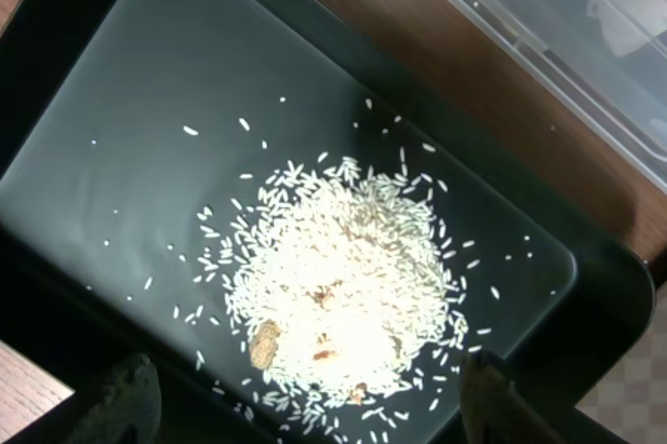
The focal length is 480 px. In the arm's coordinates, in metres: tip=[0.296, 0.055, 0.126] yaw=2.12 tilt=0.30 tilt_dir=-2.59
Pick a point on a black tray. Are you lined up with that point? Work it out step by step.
Black tray: pixel (65, 169)
Going straight down, the gripper lands at: (303, 238)
Gap right in the image ≈ -0.111 m
Gap up in the image ≈ 0.031 m
Image right, in the arm's axes = (cos(yaw), sin(yaw)) = (cos(2.12), sin(2.12)) = (-0.522, 0.853)
Image up, in the arm's axes = (-sin(yaw), cos(yaw)) = (-0.853, -0.522)
Move = gap right × image right + gap up × image up = -0.111 × (-0.522, 0.853) + 0.031 × (-0.853, -0.522) = (0.031, -0.111) m
Goal = tip + move = (0.296, 0.055) + (0.031, -0.111) = (0.327, -0.056) m
Length of the move = √(0.031² + (-0.111)²) = 0.115 m
Lined up (within 0.02 m)? 0.115 ≥ 0.02, so no
